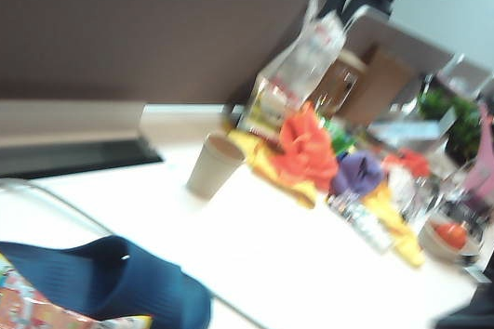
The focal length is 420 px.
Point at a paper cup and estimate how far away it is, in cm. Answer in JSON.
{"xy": [220, 159], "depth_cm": 67.1}
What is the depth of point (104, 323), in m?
0.368
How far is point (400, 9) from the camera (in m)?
4.126
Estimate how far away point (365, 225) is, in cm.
93.3
